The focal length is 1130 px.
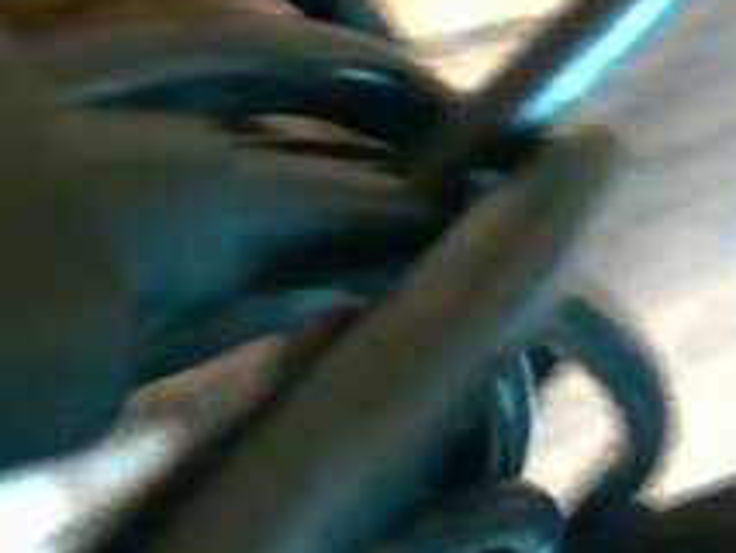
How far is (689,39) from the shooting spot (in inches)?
4.70

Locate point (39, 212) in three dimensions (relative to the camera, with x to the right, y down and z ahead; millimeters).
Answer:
(-15, -3, 50)

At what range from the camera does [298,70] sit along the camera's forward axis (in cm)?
7.3

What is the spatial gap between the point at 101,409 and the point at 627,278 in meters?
0.100

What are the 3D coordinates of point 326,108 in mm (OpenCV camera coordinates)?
(-3, -12, 76)

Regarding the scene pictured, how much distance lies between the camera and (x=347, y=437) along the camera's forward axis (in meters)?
0.061

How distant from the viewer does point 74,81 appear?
0.200 feet

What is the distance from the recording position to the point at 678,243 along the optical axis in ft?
0.478

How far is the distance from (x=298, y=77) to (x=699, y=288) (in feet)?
0.324

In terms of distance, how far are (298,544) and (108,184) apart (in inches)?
0.80

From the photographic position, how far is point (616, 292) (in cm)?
14.3

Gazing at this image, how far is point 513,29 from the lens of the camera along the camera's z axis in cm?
10.0

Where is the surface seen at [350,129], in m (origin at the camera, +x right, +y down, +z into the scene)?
(-0.001, -0.011, 0.080)

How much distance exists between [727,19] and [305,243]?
73 millimetres

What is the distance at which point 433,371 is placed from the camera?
2.56 inches

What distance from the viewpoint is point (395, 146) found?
0.081m
